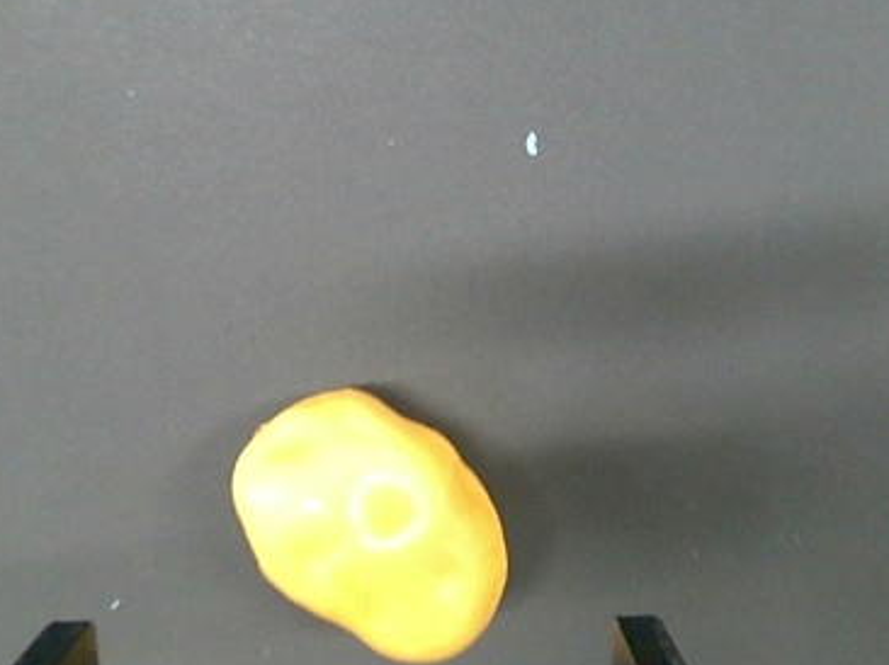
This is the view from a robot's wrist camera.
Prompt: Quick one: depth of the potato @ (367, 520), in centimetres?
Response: roughly 27.6 centimeters

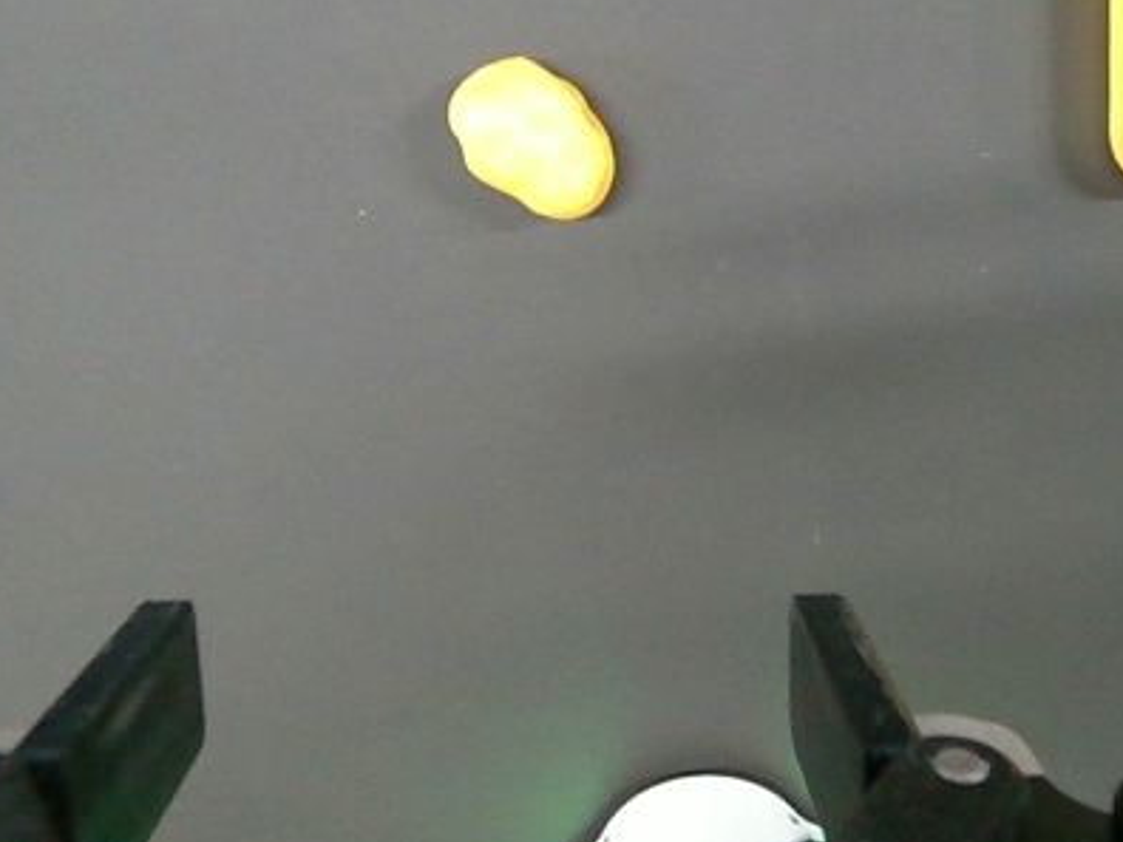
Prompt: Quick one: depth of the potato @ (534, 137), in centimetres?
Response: roughly 55.3 centimeters

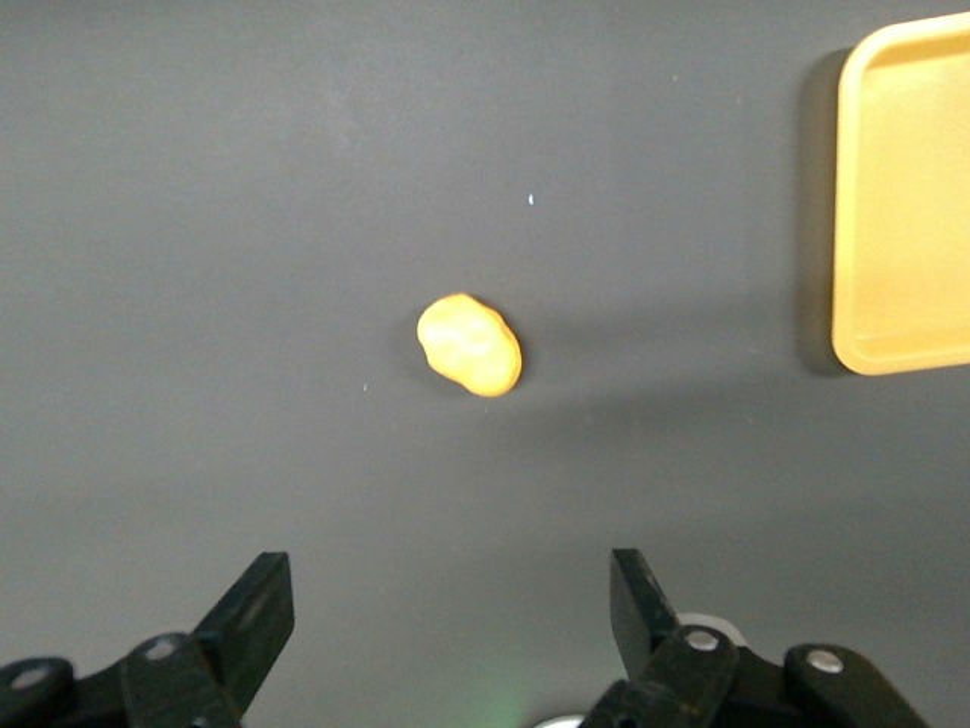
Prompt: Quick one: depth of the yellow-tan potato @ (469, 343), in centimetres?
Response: roughly 46.5 centimeters

